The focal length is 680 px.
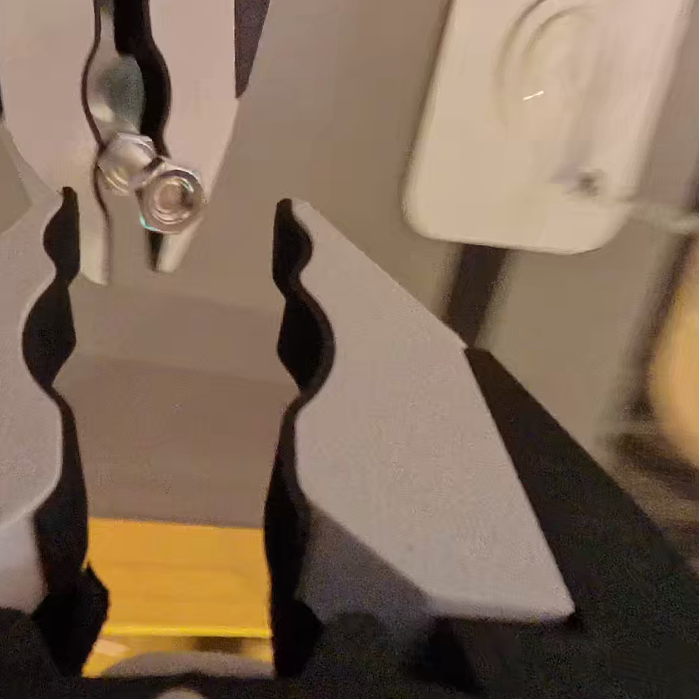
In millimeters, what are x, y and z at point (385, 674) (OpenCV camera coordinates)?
(2, 27, 63)

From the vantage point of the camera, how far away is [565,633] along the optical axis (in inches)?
2.79

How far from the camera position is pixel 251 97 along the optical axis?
13.69 inches

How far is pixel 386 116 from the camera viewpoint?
395 mm

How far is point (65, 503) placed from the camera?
2.81 inches

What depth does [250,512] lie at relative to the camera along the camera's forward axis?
0.454 metres

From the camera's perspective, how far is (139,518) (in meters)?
0.413

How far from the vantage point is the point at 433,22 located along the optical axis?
38.7 centimetres

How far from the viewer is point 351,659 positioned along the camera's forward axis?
0.063 meters

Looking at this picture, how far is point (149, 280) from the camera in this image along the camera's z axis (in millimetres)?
358
